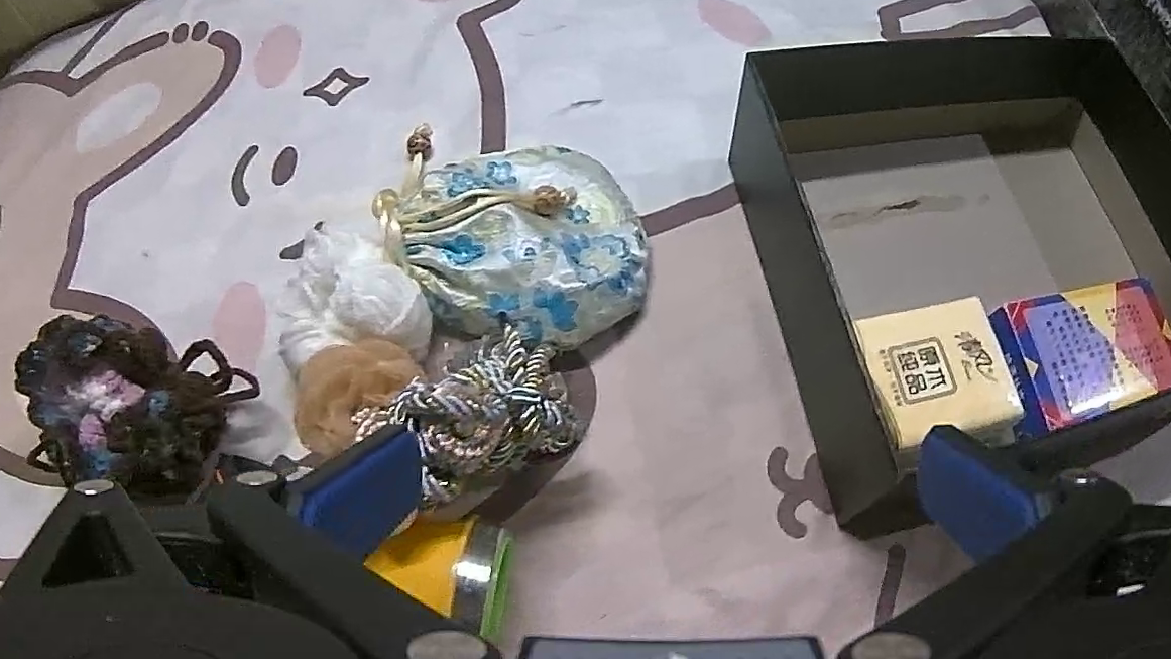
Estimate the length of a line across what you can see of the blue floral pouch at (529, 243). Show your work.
Actual span ~ 10.7 cm
Endpoints: (381, 222), (646, 260)
Span in the image = sqrt((646 - 381)**2 + (260 - 222)**2) = 268 px
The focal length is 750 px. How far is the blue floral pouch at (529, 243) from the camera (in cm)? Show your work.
Distance = focal length * actual span / span in the image = 750 * 10.7 / 268 = 29.9 cm
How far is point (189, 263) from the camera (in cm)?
31.0
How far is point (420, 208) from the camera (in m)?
0.286
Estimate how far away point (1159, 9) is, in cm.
33.8
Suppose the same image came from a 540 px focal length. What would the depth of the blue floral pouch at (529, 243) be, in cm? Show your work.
Distance = focal length * actual span / span in the image = 540 * 10.7 / 268 = 21.6 cm
